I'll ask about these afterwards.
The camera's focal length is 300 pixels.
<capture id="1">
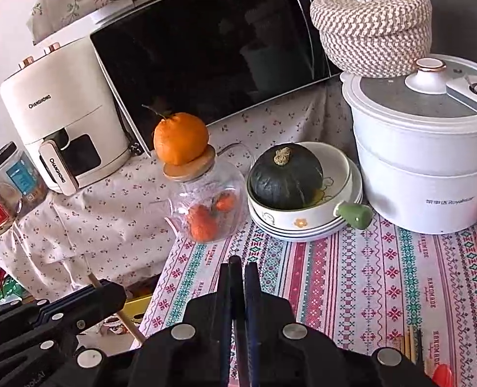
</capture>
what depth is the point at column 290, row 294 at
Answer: 0.362 metres
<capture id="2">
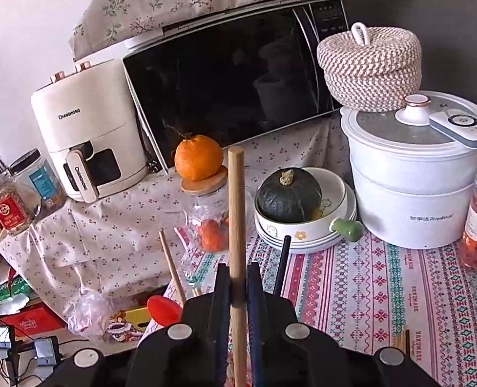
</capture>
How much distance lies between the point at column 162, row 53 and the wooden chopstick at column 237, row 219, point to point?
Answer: 0.460 metres
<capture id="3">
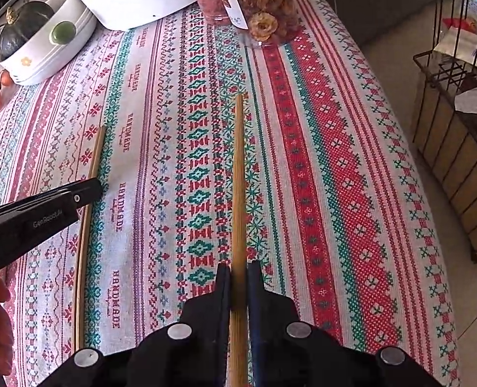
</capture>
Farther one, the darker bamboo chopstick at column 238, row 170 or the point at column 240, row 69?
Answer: the point at column 240, row 69
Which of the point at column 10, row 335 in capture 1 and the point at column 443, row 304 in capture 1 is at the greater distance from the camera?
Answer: the point at column 443, row 304 in capture 1
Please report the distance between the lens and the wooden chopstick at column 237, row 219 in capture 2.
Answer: 0.127 metres
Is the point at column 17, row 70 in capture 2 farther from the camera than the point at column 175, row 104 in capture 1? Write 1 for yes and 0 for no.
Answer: 1
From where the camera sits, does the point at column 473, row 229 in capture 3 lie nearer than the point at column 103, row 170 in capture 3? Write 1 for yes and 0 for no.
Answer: 0
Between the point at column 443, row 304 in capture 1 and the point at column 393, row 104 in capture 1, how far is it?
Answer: 0.237 metres
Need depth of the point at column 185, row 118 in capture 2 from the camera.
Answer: 0.553 metres
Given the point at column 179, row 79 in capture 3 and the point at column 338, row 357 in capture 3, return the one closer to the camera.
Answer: the point at column 338, row 357 in capture 3
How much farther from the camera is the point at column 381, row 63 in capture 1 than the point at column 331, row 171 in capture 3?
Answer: 0.137 metres
